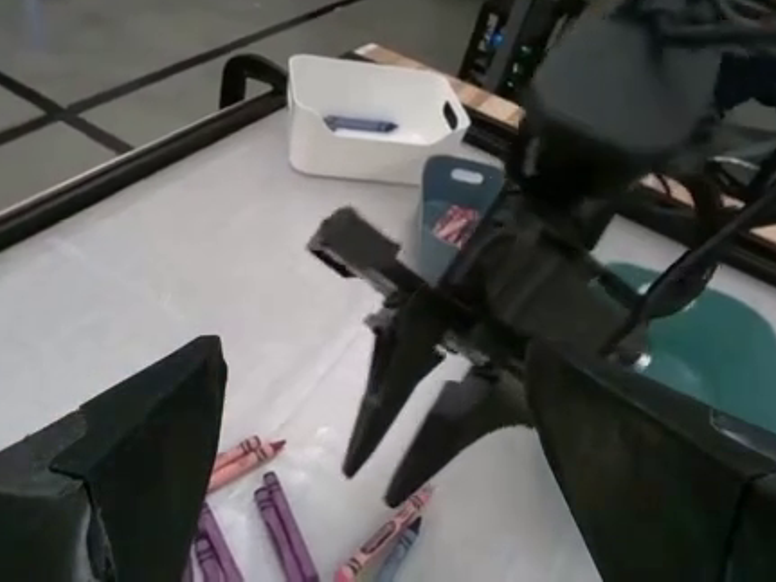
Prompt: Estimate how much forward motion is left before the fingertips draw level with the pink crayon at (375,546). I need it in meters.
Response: about 0.179 m

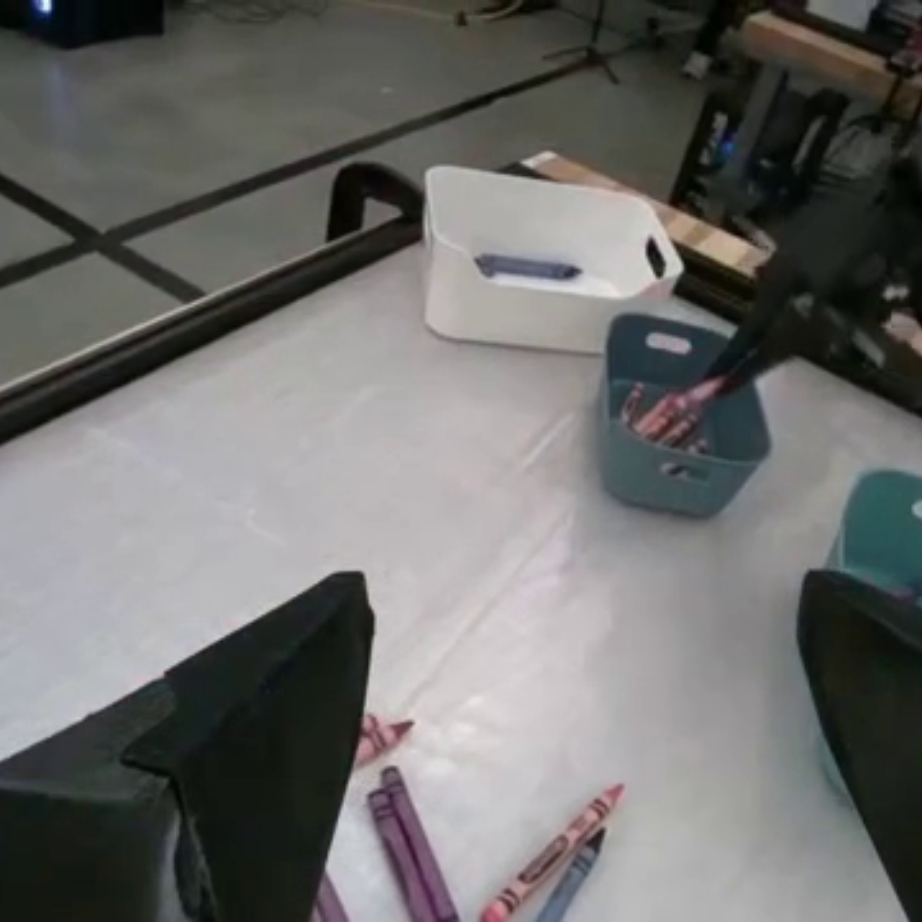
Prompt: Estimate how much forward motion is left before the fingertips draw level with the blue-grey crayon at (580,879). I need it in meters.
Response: about 0.181 m

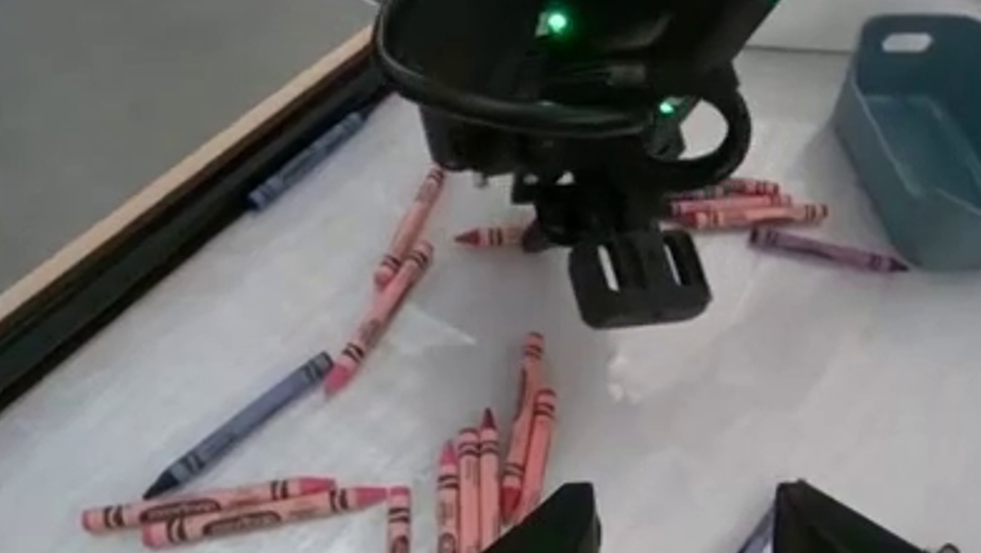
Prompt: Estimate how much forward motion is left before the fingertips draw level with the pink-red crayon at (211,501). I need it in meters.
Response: about 0.186 m

